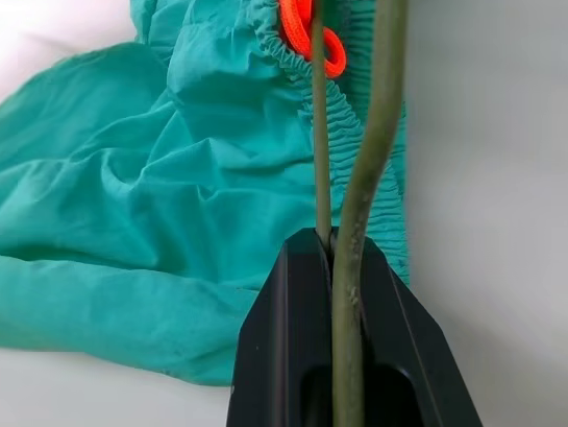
Q: Point (x=267, y=299) or the orange tag at (x=306, y=2): which one is nearer the camera?
A: point (x=267, y=299)
Q: depth from camera for point (x=201, y=248)
A: 0.165 metres
Q: how about point (x=354, y=181), is it farther than 0.1 metres from the camera
A: no
Q: For this image, is point (x=110, y=278) less than 0.2 metres away from the camera?
A: yes
Q: closer to camera: point (x=228, y=218) or point (x=174, y=134)?
A: point (x=228, y=218)
Q: Quick one: depth of point (x=90, y=246)?
A: 0.178 metres
